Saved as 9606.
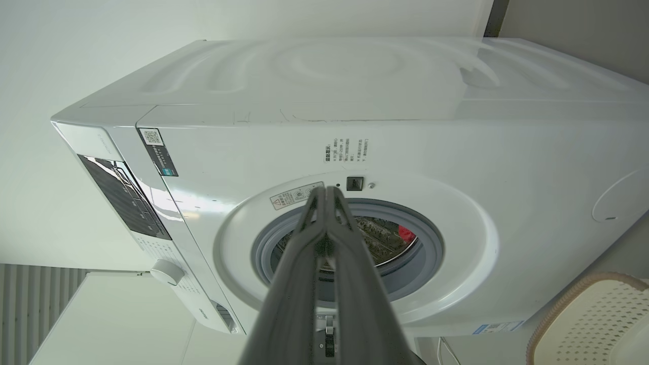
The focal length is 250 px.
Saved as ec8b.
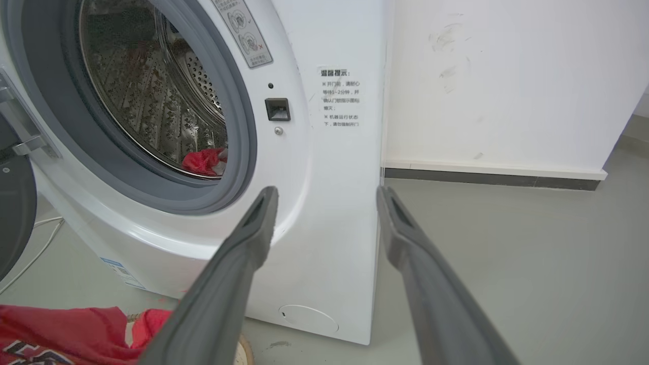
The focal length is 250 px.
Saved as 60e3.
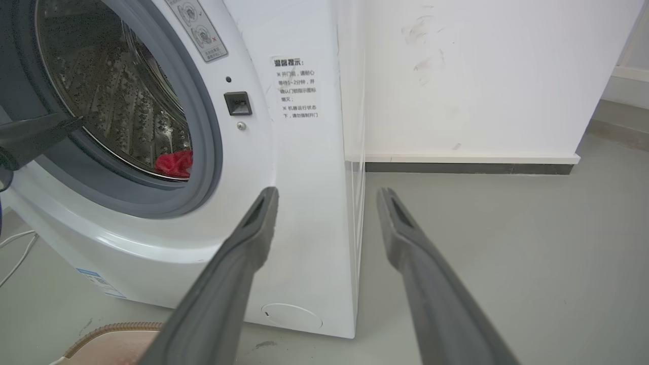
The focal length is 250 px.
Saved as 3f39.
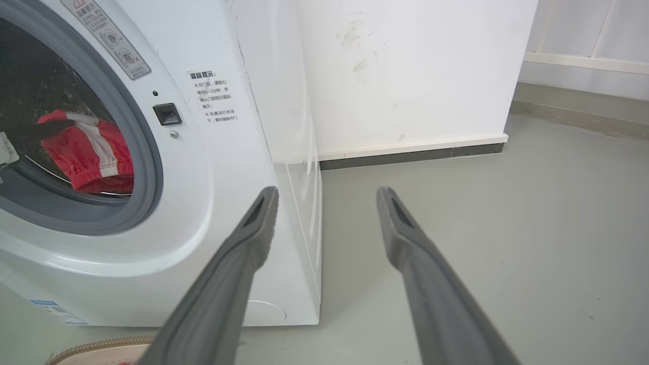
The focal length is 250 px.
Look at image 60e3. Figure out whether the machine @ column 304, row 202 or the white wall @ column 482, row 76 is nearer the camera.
machine
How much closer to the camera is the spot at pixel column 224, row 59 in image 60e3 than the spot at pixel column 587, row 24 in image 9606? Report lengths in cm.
23
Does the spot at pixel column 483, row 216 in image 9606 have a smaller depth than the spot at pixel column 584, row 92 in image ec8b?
yes
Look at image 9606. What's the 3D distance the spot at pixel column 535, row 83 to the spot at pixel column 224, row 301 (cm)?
70
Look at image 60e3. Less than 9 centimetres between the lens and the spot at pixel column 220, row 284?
yes
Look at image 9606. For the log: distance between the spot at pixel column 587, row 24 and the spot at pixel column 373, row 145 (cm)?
56
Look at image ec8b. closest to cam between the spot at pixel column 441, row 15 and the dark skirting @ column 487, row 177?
spot at pixel column 441, row 15
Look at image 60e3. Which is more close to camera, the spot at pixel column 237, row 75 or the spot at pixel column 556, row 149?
spot at pixel column 237, row 75
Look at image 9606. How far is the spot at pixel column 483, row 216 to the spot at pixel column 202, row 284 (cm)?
52
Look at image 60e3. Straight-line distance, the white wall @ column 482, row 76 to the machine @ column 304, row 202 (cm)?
71
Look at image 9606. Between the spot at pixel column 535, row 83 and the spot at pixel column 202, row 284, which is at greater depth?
spot at pixel column 202, row 284
